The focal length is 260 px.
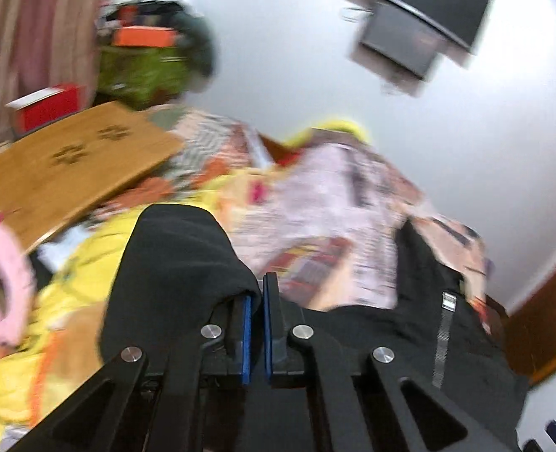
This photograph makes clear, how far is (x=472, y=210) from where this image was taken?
1.313 m

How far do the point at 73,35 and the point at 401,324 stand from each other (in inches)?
67.71

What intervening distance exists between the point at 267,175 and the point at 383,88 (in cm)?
99.8

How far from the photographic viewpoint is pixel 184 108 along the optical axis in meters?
0.857

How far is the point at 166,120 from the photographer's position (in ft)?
2.608

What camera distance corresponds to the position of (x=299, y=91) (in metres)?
1.267

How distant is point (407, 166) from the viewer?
132.6cm

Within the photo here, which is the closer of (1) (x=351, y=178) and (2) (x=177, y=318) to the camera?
(2) (x=177, y=318)

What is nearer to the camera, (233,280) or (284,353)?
(284,353)

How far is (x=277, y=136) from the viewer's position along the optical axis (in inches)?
57.48

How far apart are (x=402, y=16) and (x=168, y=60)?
120.5cm

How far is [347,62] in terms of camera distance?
1105mm

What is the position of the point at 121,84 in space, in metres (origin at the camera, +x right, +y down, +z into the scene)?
(-0.796, -0.729, 1.006)

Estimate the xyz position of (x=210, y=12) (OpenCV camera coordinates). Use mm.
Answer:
(-363, -1235, 1077)

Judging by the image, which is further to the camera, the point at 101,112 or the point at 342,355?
the point at 101,112

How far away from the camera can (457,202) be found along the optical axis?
132.3cm

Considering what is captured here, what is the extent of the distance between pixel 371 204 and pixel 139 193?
518 millimetres
